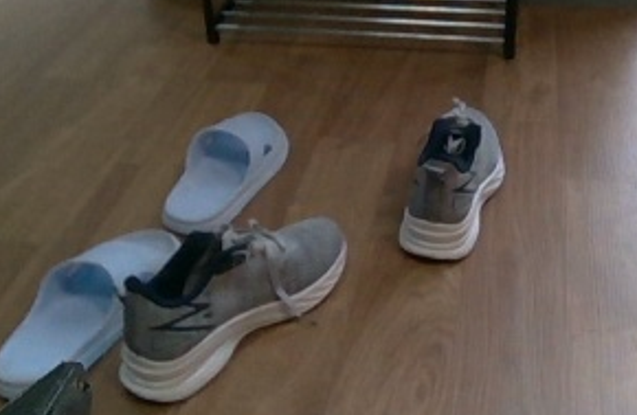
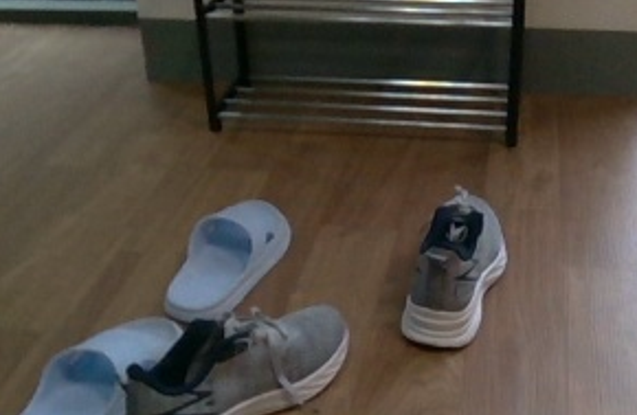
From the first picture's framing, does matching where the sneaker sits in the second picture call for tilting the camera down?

No

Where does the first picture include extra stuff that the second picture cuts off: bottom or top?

Bottom

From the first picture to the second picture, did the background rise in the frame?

No

